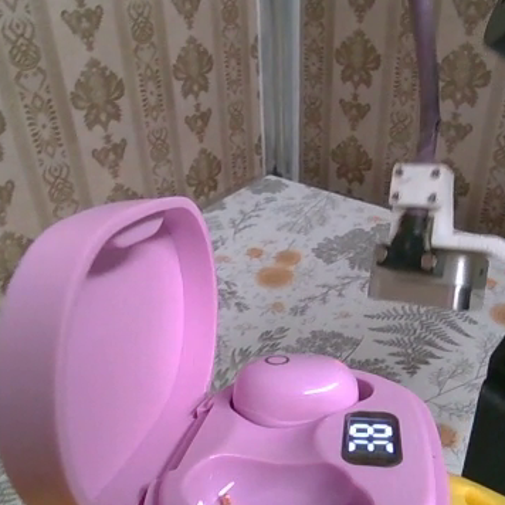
Question: If the seated earbud at 280,390 shifted slightly left in the frame, would the horizontal distance between the seated earbud at 280,390 and the lid shrink?
Options: no | yes
Answer: yes

Question: If a scanner swept across the photo starting from its right edge, which would it reach first, the seated earbud at 280,390 or the lid?
Options: the lid | the seated earbud
Answer: the seated earbud

Question: Which side of the display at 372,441 would you tap to send it away from the middle of the picture, left or right?
Options: right | left
Answer: left

Question: In photo terms, if a rope tied to the display is pulled rightwards, does the display move away from the centre or toward the centre?
Options: toward the centre | away from the centre
Answer: away from the centre

